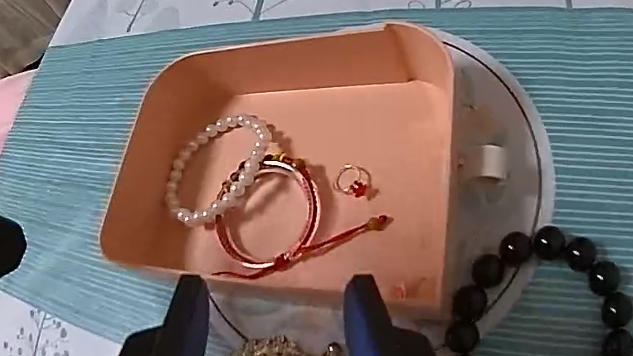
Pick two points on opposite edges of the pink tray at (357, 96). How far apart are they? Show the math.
Actual size ≈ 13.2 cm
Opposite edges: (270, 289), (304, 38)
Size in the image = √((304 − 270)² + (289 − 38)²) = 253 px
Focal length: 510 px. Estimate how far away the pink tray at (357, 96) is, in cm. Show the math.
Depth = focal length × actual size / size in the image = 510 × 13.2 / 253 = 26.6 cm
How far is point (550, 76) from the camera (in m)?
0.238
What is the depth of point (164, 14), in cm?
40.0
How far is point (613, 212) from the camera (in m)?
0.196
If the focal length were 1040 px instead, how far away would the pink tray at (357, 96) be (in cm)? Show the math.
Depth = focal length × actual size / size in the image = 1040 × 13.2 / 253 = 54.3 cm
